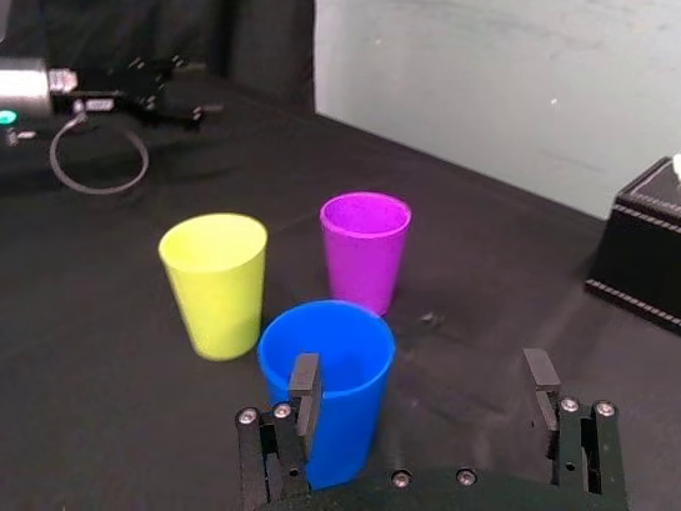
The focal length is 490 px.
length estimate for the yellow-green cup at (x=211, y=254) (cm): 9.7
the yellow-green cup at (x=211, y=254)_width (cm): 5.3
